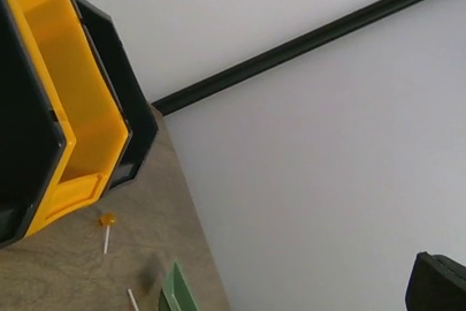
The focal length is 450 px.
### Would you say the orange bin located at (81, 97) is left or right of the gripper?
Pretty sure it's left.

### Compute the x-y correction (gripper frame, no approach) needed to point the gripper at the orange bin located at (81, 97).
Go 3.8 inches to the left and 2.7 inches down.

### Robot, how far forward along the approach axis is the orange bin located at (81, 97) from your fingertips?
10.8 inches more.

